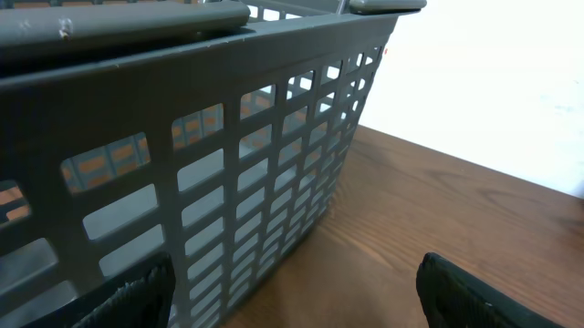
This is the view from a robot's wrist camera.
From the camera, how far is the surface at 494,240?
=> 409 millimeters, roughly.
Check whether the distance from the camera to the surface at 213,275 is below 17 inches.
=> yes
